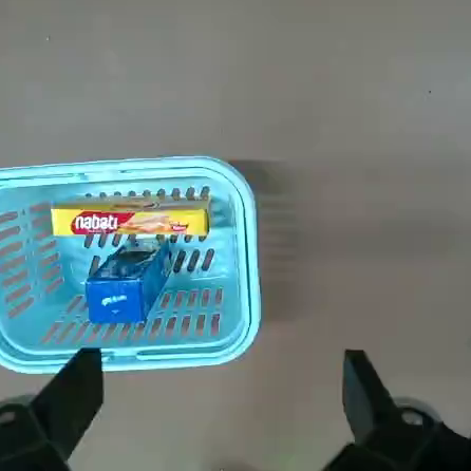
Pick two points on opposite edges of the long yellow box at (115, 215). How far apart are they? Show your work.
Physical size: about 19.9 cm
Opposite edges: (52, 215), (208, 215)
Size in pixels = 208 - 52 = 156 px
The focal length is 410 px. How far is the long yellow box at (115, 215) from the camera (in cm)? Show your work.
Depth = focal length * physical size / size in pixels = 410 * 19.9 / 156 = 52.3 cm
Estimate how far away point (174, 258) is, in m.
0.627
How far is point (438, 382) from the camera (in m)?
0.675
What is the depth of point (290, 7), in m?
0.552
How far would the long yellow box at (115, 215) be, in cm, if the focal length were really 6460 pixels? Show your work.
Depth = focal length * physical size / size in pixels = 6460 * 19.9 / 156 = 824.1 cm
